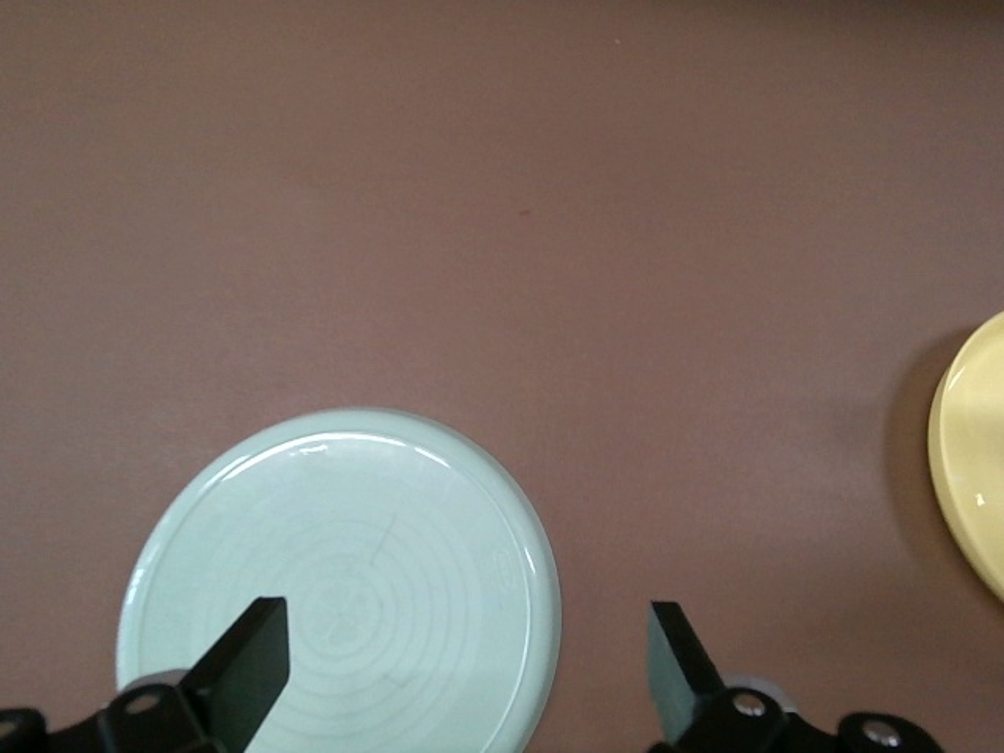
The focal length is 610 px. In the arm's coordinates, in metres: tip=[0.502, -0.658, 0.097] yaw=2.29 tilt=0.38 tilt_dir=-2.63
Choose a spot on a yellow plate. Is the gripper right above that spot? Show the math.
Yellow plate: at (967, 411)
Going straight down, the gripper lands at: (465, 596)
Gap right in the image ≈ 0.251 m
Gap up in the image ≈ 0.080 m
Image right, in the arm's axes = (cos(yaw), sin(yaw)) = (cos(2.29), sin(2.29)) = (-0.659, 0.752)
Image up, in the arm's axes = (-sin(yaw), cos(yaw)) = (-0.752, -0.659)
Move = gap right · image right + gap up · image up = 0.251 · (-0.659, 0.752) + 0.080 · (-0.752, -0.659) = (-0.226, 0.136) m
New position = tip + move = (0.502, -0.658) + (-0.226, 0.136) = (0.276, -0.522) m
Length of the move = √((-0.226)² + 0.136²) = 0.264 m
Lined up (within 0.02 m)? 0.264 ≥ 0.02, so no
